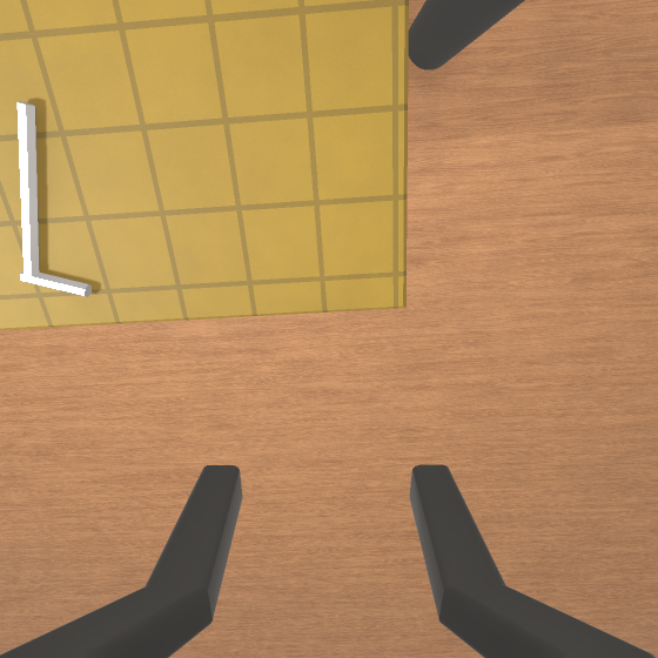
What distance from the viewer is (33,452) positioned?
1150 millimetres

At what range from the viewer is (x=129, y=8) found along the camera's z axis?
174mm

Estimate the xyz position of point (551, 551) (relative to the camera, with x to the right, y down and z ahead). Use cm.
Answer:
(68.0, 68.0, 126.3)

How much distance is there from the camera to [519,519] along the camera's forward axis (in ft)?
3.982

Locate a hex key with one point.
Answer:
[32, 208]

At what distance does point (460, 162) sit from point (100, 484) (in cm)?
126.1

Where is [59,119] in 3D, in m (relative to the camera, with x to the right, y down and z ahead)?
(-0.125, -0.097, 0.192)

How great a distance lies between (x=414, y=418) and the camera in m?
1.079

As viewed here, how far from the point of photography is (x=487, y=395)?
1.046 metres

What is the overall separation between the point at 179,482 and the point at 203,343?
1.501 feet

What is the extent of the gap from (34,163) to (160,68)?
7.6 centimetres

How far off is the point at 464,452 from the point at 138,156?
111.1 centimetres

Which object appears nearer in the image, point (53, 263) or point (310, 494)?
point (53, 263)

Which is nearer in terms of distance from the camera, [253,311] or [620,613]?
[253,311]

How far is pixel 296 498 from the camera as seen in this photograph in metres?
1.198

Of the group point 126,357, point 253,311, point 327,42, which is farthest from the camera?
point 126,357

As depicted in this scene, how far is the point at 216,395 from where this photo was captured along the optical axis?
41.81 inches

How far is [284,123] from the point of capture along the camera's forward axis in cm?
19.1
